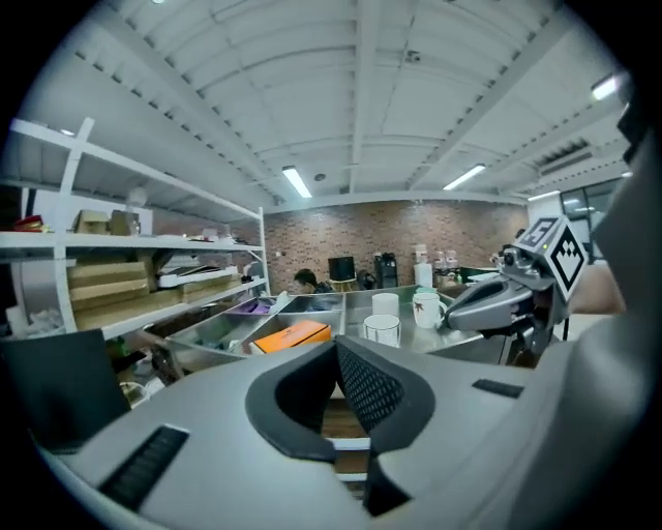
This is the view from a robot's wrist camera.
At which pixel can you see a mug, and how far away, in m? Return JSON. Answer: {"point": [426, 307], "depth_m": 0.4}
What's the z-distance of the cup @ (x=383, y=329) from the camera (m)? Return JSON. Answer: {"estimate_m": 0.3}
